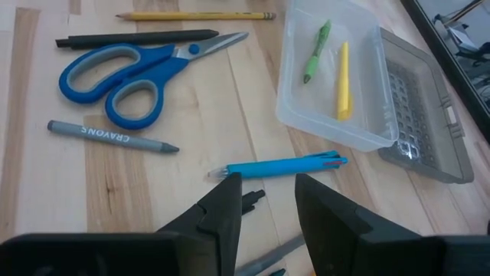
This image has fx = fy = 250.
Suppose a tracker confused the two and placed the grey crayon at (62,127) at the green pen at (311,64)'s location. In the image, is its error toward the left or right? right
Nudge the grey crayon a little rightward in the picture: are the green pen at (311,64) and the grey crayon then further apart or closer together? closer together
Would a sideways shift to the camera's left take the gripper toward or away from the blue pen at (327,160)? away from
